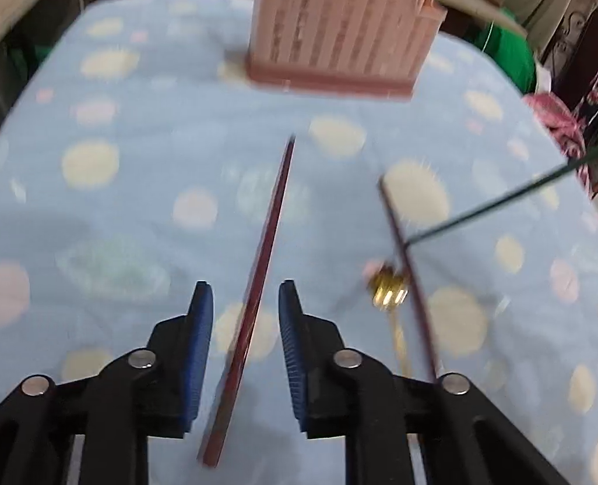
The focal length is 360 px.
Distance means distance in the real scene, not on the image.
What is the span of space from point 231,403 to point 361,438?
0.133m

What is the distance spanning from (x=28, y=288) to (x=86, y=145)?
0.122 metres

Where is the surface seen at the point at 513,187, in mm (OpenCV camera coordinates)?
(227, -48, 323)

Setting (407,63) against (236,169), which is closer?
(236,169)

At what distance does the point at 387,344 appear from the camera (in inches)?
8.38

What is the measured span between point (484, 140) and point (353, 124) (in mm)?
166

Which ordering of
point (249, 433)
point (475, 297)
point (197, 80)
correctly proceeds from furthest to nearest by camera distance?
1. point (197, 80)
2. point (475, 297)
3. point (249, 433)

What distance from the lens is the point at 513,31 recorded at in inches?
28.37

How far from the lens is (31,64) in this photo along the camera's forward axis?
0.464 metres

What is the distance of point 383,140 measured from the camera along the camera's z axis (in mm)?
309

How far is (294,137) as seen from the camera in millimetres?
285

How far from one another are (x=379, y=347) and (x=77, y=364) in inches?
6.84

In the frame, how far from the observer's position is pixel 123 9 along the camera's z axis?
0.358 metres

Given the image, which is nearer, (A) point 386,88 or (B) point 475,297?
(B) point 475,297

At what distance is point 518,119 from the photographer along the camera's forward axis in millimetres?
419

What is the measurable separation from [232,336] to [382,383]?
0.437 ft

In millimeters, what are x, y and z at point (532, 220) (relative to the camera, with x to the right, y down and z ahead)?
(237, -13, 306)

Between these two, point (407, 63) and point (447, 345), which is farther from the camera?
point (407, 63)

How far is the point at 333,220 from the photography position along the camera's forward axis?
0.823ft

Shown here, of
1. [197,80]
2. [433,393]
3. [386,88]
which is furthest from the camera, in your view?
[386,88]

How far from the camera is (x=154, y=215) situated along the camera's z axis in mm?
218

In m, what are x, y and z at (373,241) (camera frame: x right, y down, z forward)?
(0.053, 0.000, 0.250)

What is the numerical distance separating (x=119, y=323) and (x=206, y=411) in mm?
69
